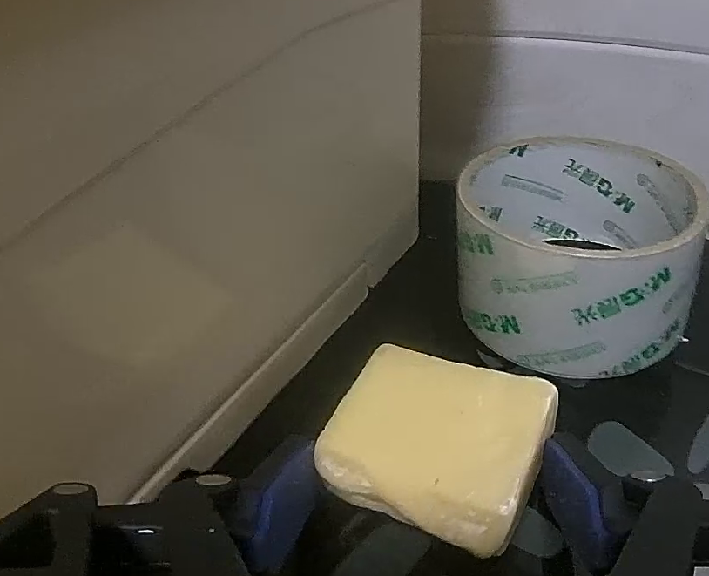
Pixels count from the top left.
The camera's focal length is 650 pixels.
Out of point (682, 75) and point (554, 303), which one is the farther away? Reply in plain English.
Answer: Point (682, 75) is further.
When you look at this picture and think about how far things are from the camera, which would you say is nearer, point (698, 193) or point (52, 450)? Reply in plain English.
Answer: Going with point (52, 450).
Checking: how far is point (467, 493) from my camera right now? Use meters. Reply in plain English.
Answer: Maybe 0.120 metres.
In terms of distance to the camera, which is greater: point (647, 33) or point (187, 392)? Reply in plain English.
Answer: Point (647, 33), I'd say.
